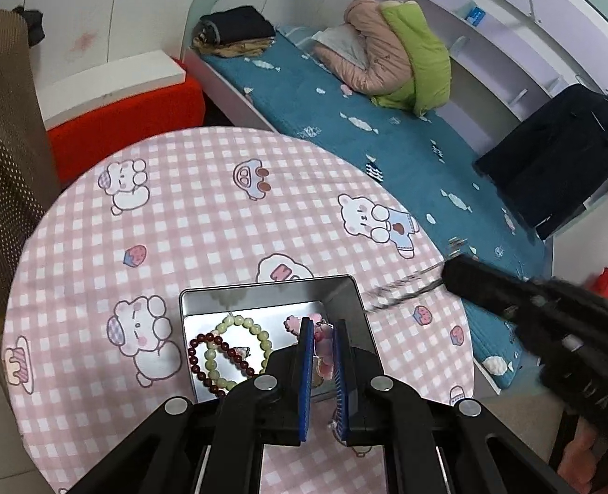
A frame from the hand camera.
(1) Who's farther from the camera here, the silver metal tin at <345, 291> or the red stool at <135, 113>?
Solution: The red stool.
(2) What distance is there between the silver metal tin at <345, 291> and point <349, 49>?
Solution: 53.1 in.
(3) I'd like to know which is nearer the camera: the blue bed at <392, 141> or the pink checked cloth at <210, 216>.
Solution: The pink checked cloth.
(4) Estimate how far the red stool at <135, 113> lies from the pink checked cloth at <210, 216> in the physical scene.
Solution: 35.6 in.
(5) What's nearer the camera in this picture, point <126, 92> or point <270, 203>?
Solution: Point <270, 203>.
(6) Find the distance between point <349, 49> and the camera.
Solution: 45.0 in.
